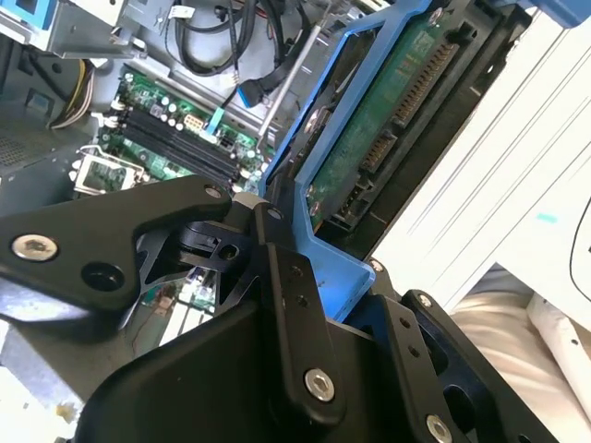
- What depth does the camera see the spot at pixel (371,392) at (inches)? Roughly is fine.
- About 3 inches.
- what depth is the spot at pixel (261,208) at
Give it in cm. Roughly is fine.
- About 12 centimeters.
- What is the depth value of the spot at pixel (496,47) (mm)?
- About 107 millimeters.
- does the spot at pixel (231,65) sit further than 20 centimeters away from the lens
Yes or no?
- Yes.
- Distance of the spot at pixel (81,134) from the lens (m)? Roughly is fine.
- About 0.40 meters.
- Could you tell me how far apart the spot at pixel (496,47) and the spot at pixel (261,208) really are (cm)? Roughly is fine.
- About 9 centimeters.
